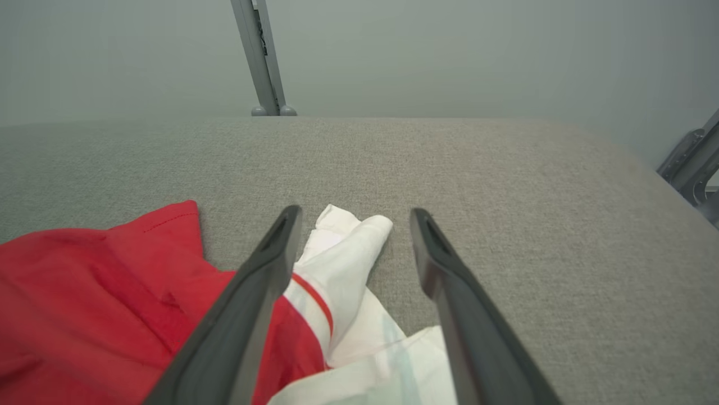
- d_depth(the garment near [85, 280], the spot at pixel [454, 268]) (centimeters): 8
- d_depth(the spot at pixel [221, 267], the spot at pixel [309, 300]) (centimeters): 6
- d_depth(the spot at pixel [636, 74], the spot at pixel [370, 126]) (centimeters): 19
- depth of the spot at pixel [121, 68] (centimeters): 60
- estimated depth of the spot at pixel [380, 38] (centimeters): 54
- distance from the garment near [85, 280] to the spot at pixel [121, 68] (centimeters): 67
